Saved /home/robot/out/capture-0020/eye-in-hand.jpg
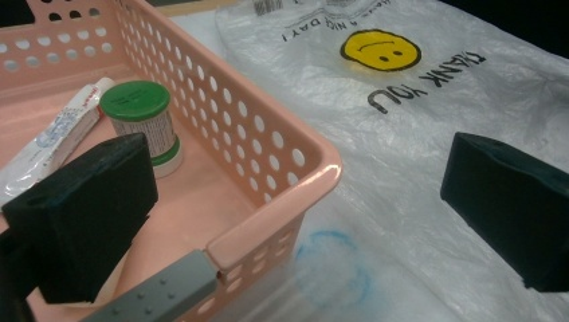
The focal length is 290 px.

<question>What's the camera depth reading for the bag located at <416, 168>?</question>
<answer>Maybe 237 millimetres.</answer>
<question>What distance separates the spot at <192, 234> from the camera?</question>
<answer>The depth is 179 millimetres.</answer>
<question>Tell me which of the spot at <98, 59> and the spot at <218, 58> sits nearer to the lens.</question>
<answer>The spot at <218, 58> sits closer.</answer>
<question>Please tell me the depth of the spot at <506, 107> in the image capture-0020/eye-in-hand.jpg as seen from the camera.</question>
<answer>I'd estimate 308 millimetres.</answer>
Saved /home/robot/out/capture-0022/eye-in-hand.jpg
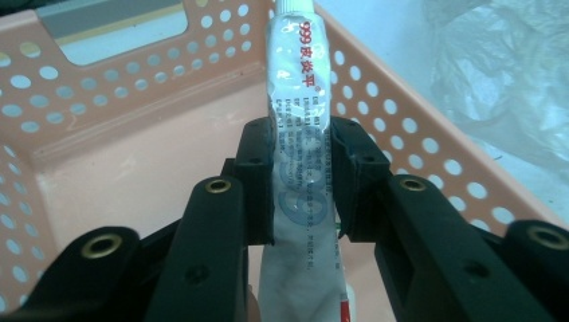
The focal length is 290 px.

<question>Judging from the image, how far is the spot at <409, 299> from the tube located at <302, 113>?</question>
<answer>That's roughly 57 millimetres.</answer>
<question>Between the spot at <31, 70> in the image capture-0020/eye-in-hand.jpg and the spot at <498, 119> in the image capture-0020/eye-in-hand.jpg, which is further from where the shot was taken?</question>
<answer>My answer is the spot at <498, 119> in the image capture-0020/eye-in-hand.jpg.</answer>
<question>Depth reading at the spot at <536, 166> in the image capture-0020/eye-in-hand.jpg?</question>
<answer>Roughly 61 millimetres.</answer>
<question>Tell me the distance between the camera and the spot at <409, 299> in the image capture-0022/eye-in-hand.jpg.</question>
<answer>Looks like 63 millimetres.</answer>
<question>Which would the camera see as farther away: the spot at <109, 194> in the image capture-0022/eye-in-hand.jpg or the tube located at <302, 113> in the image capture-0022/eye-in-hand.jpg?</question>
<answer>The spot at <109, 194> in the image capture-0022/eye-in-hand.jpg is deeper.</answer>
